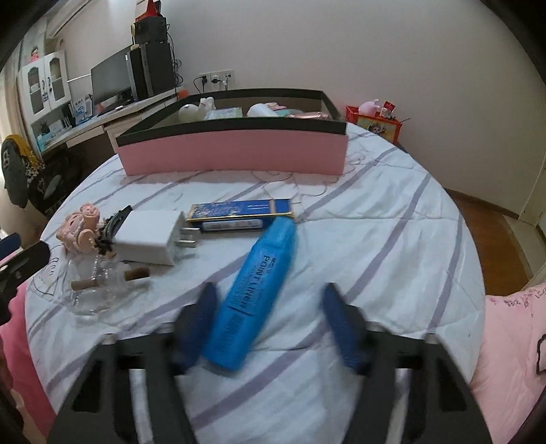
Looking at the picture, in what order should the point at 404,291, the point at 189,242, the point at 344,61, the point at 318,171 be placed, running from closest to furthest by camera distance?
the point at 404,291
the point at 189,242
the point at 318,171
the point at 344,61

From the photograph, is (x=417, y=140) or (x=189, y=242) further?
(x=417, y=140)

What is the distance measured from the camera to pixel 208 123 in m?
0.18

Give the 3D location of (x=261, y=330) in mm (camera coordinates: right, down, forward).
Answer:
(-4, 50, 103)

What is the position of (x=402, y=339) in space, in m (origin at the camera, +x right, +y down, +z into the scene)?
(0.053, 0.042, 0.063)

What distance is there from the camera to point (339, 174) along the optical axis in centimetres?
20.6

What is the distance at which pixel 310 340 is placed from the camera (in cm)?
9.7

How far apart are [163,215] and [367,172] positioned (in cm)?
20.6

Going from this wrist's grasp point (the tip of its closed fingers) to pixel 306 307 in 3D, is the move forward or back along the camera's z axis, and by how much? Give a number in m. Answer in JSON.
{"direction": "back", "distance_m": 0.018}

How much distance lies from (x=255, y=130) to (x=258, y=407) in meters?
0.21

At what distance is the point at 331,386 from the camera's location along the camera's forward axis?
0.08 m

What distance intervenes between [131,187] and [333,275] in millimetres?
235

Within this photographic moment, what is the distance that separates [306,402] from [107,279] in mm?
134

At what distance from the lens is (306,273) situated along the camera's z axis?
0.417 feet

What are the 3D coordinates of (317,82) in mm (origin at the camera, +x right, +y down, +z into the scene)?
(306, -944, 1040)

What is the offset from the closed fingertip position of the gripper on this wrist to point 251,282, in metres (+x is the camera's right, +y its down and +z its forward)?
(-0.010, -0.011, -0.019)

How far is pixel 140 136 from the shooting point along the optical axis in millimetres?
197

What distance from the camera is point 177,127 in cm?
18.9

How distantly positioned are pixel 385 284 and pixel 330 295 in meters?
0.04

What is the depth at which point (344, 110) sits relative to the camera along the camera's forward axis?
3.755 feet

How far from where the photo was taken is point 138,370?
0.08 m

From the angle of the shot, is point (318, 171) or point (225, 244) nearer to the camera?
point (225, 244)

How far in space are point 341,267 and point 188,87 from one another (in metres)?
1.56

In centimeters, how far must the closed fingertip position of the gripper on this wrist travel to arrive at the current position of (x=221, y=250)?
4.4

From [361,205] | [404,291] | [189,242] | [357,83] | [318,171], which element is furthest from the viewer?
[357,83]

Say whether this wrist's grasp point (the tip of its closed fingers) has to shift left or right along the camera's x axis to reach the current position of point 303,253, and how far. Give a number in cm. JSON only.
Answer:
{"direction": "right", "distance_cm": 2.2}
